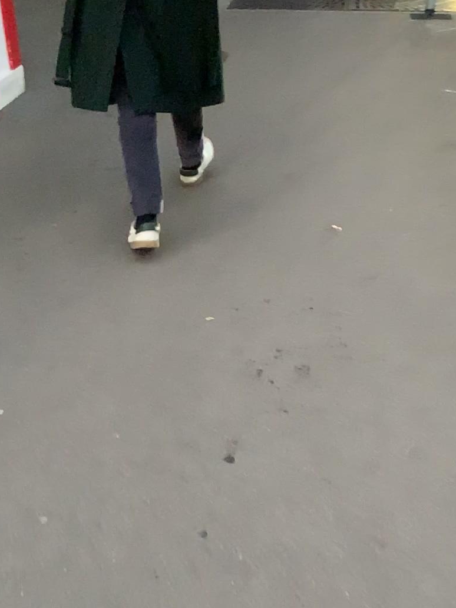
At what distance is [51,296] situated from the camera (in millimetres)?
3175

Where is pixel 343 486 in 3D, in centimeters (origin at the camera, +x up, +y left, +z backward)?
(-43, -27, -218)

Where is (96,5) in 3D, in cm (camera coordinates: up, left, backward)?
(101, 44, -325)

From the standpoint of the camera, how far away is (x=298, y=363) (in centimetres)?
272

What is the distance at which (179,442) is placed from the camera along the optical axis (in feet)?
7.78

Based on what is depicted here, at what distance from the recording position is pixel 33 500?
217 centimetres

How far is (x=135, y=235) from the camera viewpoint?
3360mm

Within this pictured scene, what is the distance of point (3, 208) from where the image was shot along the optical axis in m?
3.96

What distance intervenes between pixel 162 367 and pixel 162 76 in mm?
1186

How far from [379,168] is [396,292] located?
135cm

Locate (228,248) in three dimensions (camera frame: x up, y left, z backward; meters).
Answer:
(0.21, 0.00, -3.52)

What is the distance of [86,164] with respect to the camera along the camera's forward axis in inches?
175

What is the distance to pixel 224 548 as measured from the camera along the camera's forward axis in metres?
2.00

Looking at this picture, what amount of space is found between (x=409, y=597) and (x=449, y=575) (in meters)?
0.11

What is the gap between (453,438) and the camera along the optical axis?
92.8 inches
